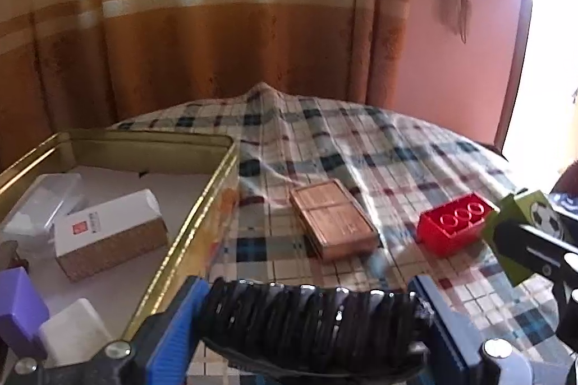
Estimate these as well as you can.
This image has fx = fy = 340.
closer one? the white box near (109, 235) / the copper case near (333, 221)
Answer: white box
Is the copper case near (333, 221)'s width under 100 mm?
Answer: yes
I'd like the distance from the camera to the gold tin near (198, 235). (Unit: millimetres) Digits only.
Answer: 188
